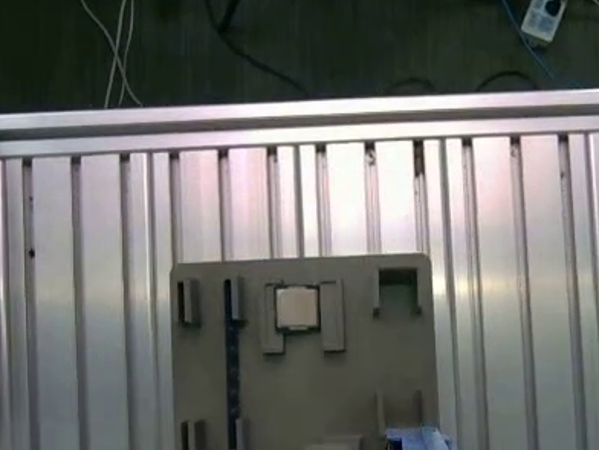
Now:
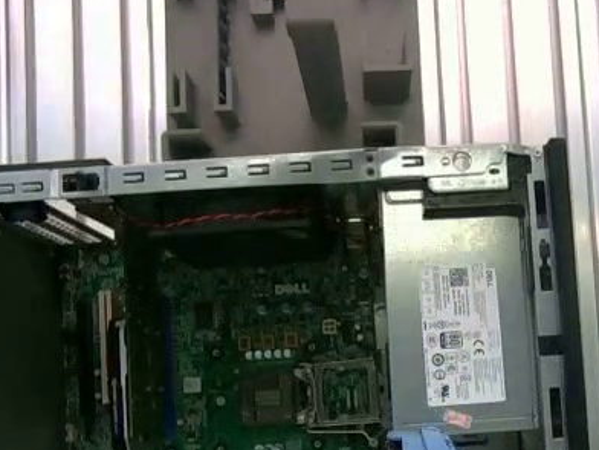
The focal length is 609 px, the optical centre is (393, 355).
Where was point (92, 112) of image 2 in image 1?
[97, 442]
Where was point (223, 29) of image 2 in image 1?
[233, 373]
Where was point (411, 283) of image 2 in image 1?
out of view
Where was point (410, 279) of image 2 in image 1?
out of view
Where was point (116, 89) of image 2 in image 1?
[122, 418]
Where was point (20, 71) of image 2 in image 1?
[23, 398]
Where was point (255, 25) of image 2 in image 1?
[267, 358]
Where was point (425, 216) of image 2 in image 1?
out of view
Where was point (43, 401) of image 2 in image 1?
out of view
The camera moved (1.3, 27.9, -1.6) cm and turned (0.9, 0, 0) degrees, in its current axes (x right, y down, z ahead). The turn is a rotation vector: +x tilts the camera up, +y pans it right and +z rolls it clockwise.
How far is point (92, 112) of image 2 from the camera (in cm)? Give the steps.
Match in image 1: (97, 442)
Lens distortion: small
Without the rotation = (97, 442) rotated by (-0.9, 0, 0) degrees = (96, 452)
Shift in y = 452 - 112 = 340 px
Pixels from centre = 452 - 355 = 97 px
Depth = (focal length × move down - pixels from centre × move ahead) / shift = (609 × 27.9 - 97 × (-1.6)) / 340 = (16991.1 - (-155.2)) / 340 = 17146.3 / 340 = 50.4 cm
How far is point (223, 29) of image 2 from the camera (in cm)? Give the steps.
Match in image 1: (233, 373)
Lens distortion: small
Without the rotation = (233, 373) rotated by (-0.9, 0, 0) degrees = (233, 383)
Shift in y = 383 - 29 = 354 px
Pixels from centre = 383 - 355 = 28 px
Depth = (focal length × move down - pixels from centre × move ahead) / shift = (609 × 27.9 - 28 × (-1.6)) / 354 = (16991.1 - (-44.8)) / 354 = 17035.9 / 354 = 48.1 cm
